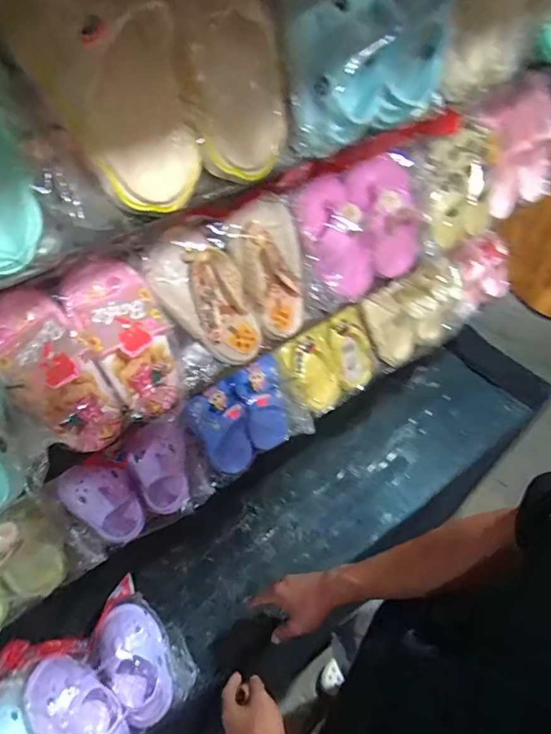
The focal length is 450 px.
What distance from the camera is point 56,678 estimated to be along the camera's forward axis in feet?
1.95

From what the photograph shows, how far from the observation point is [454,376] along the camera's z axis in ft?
3.57

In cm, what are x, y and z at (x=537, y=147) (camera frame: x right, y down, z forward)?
(41.3, -34.8, 74.7)

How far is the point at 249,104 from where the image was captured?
1.149 feet

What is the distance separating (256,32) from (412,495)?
31.35 inches

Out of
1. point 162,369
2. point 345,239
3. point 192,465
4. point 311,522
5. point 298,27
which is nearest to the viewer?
point 298,27

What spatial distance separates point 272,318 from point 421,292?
0.35 meters

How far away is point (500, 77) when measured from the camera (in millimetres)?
513

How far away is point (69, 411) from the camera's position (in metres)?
0.46

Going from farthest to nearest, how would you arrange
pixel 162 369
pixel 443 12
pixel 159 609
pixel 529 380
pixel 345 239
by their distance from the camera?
pixel 529 380
pixel 159 609
pixel 345 239
pixel 162 369
pixel 443 12

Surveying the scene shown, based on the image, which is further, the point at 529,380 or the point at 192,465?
the point at 529,380

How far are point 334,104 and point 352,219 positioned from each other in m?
0.19

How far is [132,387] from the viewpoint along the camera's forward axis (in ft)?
1.60

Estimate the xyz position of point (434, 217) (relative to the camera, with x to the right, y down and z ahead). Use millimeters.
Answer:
(223, -212, 656)

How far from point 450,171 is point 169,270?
1.417ft

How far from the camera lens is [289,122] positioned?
380mm

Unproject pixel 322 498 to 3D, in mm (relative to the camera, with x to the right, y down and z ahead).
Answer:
(90, 257, 880)

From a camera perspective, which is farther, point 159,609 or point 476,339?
point 476,339

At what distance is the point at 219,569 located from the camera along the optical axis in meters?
0.80

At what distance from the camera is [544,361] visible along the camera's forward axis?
197.7 centimetres

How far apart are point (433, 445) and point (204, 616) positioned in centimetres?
57.8

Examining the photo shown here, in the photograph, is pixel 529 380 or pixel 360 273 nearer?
pixel 360 273
